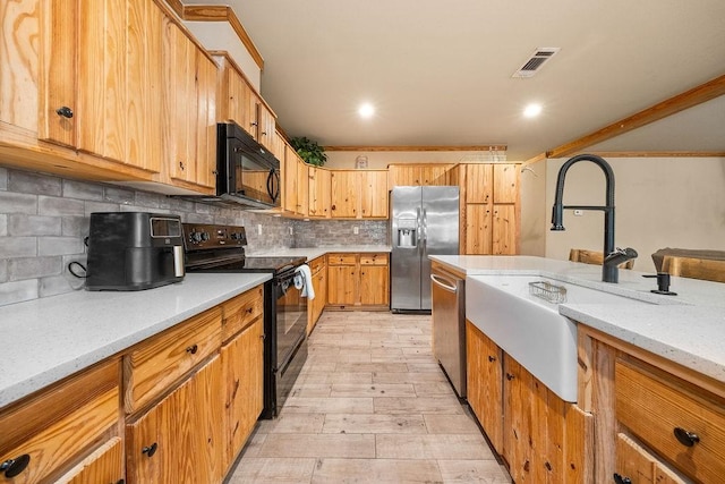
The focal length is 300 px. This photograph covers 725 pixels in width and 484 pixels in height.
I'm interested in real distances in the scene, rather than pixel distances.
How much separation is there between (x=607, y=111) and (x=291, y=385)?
4.89 metres

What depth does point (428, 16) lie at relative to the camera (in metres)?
2.16

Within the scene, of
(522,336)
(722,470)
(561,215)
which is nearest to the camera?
(722,470)

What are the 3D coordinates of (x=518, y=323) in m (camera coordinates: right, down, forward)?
(0.59, 0.31, 1.13)

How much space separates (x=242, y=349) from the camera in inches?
56.4

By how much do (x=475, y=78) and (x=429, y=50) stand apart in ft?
2.42

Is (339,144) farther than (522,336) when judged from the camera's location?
Yes

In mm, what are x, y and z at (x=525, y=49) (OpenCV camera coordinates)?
(1387, -1643, 2543)

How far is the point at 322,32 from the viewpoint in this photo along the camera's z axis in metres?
2.35

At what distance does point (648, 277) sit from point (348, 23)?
2424 mm

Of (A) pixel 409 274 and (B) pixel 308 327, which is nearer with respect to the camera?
(B) pixel 308 327

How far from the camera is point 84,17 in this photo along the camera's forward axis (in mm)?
920

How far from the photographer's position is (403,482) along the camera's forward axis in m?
1.38

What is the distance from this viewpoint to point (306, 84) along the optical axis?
3.14 m

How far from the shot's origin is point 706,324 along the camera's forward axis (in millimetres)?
668

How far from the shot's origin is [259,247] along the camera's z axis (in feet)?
11.0

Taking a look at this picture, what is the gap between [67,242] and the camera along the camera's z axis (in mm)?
1192

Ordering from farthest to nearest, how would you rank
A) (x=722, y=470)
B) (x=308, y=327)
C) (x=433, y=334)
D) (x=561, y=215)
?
(x=308, y=327)
(x=433, y=334)
(x=561, y=215)
(x=722, y=470)

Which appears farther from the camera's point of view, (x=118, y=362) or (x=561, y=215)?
(x=561, y=215)

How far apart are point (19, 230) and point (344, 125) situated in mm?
3707

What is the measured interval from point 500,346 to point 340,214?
12.2 feet

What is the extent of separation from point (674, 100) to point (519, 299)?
4.29 metres

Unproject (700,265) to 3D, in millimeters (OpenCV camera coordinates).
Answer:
(1819, 128, 1604)
